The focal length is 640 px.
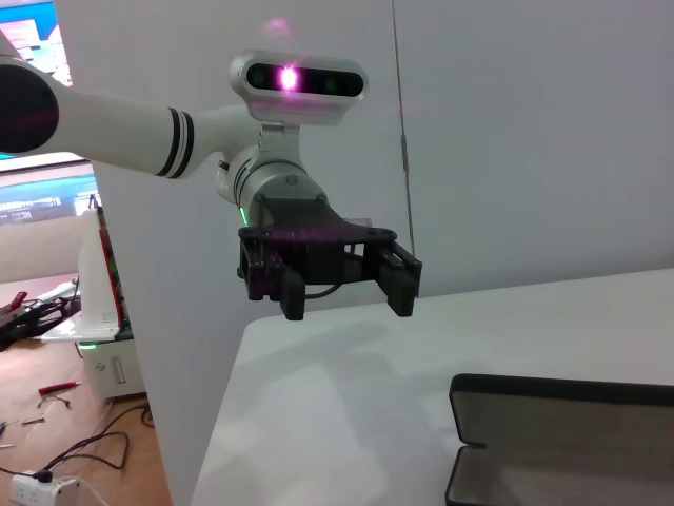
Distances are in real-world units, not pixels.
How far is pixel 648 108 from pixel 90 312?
1836 millimetres

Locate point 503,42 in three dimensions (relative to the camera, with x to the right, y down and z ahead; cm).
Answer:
(18.4, -24.4, 73.8)

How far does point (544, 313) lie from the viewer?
2.316 ft

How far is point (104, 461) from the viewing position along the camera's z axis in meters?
1.84

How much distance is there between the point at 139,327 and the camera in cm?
84.7

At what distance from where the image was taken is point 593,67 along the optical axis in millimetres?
747

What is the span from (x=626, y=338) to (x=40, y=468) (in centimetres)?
175.0

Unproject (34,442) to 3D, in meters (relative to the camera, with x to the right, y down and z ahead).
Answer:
(-0.958, 0.579, 1.992)

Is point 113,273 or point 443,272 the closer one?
point 443,272

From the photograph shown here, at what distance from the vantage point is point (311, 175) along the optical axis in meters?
0.79

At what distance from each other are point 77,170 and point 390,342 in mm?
4528

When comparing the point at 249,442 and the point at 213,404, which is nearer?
the point at 249,442

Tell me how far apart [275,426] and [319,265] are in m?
0.26

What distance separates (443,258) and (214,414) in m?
0.38

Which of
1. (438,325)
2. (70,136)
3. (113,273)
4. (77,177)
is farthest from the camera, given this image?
(77,177)

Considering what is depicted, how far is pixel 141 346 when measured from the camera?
0.85 m

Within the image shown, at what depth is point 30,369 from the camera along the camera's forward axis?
2.54 metres

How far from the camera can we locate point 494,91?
75.4cm

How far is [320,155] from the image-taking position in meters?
0.78

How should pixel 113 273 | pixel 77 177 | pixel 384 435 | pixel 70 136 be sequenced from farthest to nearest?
pixel 77 177
pixel 113 273
pixel 384 435
pixel 70 136

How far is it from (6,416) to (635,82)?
7.209ft

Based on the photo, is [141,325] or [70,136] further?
[141,325]

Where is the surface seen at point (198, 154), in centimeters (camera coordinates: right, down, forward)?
(-10.2, -7.1, 45.0)
